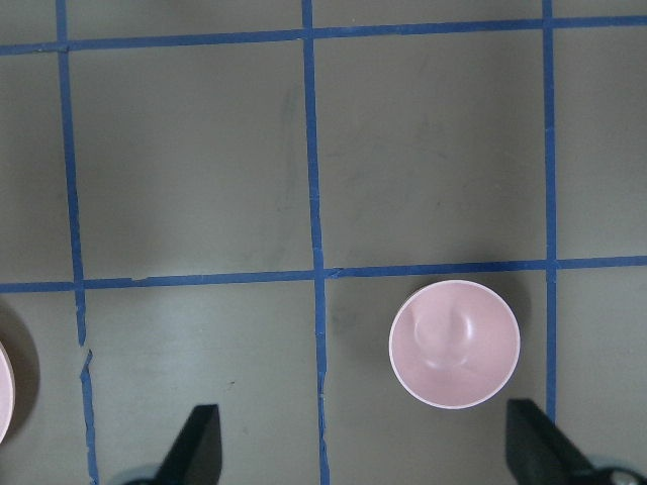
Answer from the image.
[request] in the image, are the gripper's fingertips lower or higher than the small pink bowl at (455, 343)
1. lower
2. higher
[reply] 1
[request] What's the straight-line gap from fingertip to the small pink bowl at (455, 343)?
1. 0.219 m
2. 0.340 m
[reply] 2
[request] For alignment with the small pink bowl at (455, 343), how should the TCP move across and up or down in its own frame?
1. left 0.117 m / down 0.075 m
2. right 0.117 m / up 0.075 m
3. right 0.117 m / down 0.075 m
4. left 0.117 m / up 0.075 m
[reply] 3
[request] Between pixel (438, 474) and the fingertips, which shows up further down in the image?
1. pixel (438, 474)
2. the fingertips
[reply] 1
